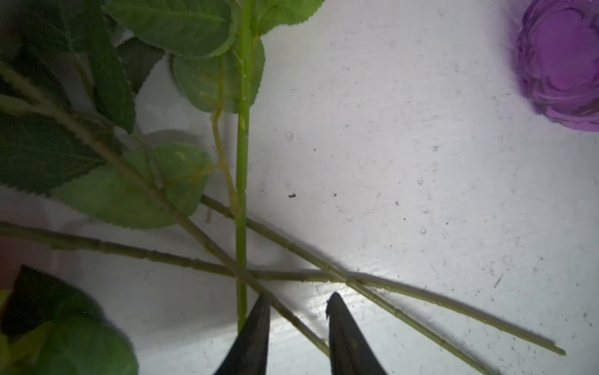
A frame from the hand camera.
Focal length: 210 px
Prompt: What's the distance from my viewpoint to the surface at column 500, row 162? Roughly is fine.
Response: The surface at column 500, row 162 sits about 14 cm away.

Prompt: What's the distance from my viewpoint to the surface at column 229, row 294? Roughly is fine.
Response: The surface at column 229, row 294 sits about 11 cm away.

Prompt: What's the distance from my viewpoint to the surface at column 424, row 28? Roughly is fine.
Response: The surface at column 424, row 28 sits about 13 cm away.

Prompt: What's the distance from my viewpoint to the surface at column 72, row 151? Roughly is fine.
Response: The surface at column 72, row 151 sits about 8 cm away.

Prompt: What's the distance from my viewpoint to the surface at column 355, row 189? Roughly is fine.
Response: The surface at column 355, row 189 sits about 12 cm away.

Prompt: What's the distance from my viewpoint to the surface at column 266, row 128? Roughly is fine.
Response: The surface at column 266, row 128 sits about 11 cm away.

